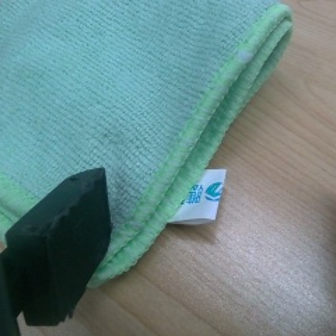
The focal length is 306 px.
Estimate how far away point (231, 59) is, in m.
0.095
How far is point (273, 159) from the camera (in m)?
0.115
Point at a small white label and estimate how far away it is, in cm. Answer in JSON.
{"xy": [203, 195], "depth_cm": 10.0}
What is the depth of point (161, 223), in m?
0.098
